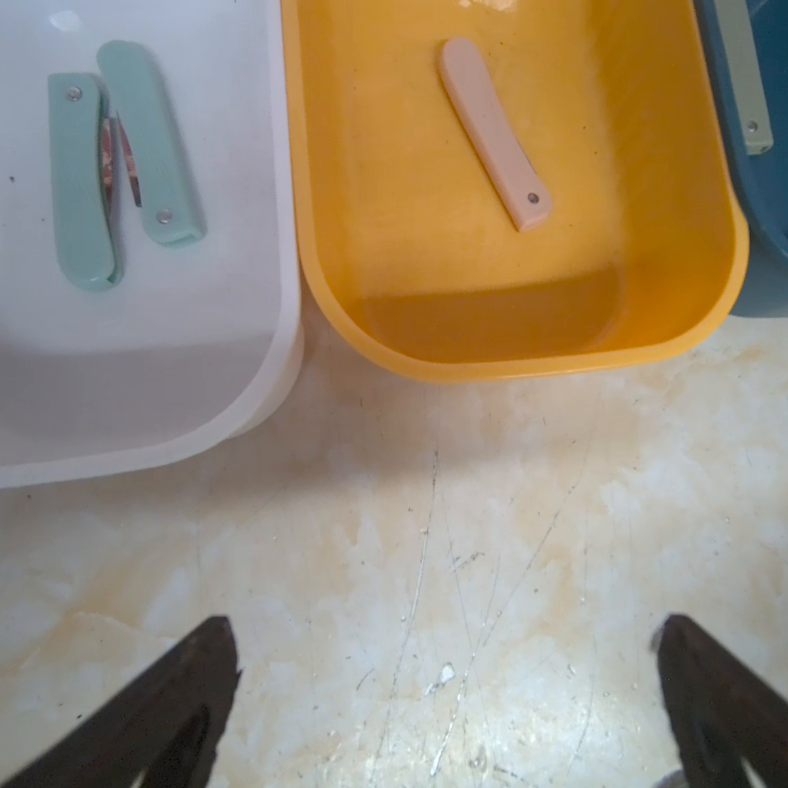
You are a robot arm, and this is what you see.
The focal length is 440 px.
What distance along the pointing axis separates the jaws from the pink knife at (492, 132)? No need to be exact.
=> Still 0.19m.
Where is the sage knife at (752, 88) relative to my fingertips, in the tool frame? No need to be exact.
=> It's 0.17m right, 0.12m up and 0.22m forward.
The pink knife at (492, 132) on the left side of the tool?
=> no
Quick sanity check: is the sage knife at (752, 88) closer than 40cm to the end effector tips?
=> yes
